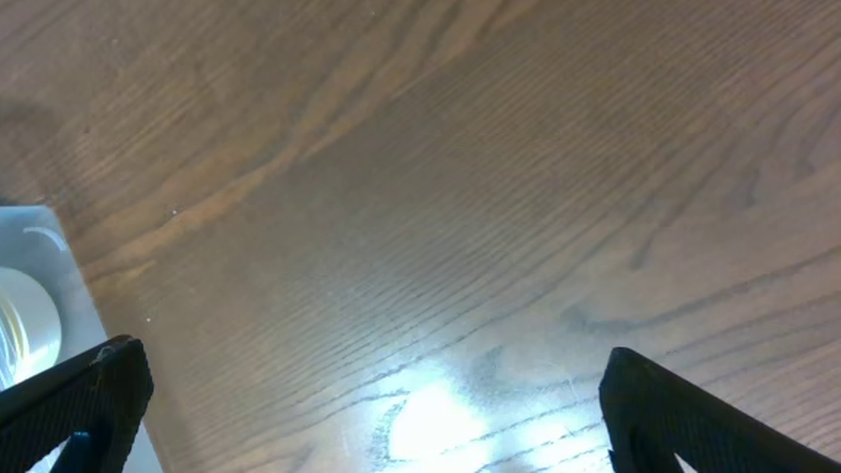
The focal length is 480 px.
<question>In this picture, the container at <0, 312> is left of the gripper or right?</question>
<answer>Left, no doubt.</answer>
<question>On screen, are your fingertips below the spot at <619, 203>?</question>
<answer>Yes.</answer>
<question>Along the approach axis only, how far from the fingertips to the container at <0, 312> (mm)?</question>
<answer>153 mm.</answer>
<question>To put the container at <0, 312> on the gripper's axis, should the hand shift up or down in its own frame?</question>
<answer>Go down.</answer>
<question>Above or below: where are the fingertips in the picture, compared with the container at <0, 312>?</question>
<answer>The fingertips appear below the container at <0, 312> in the picture.</answer>
